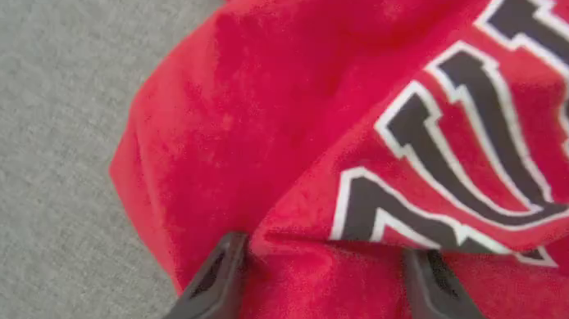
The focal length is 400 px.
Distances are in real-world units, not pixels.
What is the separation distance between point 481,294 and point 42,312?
5.40 inches

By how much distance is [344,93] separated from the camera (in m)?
0.10

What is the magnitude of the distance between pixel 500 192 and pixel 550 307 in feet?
0.13

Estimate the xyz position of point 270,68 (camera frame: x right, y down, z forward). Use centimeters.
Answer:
(-0.3, -2.1, 9.7)

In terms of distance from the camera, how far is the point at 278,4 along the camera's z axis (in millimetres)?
93

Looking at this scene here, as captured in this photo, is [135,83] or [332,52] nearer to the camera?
[332,52]

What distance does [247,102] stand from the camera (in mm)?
99

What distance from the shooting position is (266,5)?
93 millimetres

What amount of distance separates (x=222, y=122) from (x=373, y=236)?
4.4 cm

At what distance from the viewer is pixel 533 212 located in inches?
3.36

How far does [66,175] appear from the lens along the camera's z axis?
0.14 metres

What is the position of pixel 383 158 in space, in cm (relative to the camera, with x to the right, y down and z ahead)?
(2.1, 0.0, 8.7)

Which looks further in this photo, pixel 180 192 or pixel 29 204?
pixel 29 204

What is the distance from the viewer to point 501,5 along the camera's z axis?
0.287 ft

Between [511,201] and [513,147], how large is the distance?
0.01 m

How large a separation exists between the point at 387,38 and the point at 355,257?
5.3cm

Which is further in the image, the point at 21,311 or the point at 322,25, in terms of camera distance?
the point at 21,311

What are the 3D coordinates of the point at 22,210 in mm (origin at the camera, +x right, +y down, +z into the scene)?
(-88, 18, 143)

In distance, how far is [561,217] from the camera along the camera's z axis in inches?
3.20

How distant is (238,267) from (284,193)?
21mm

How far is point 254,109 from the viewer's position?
0.10 m
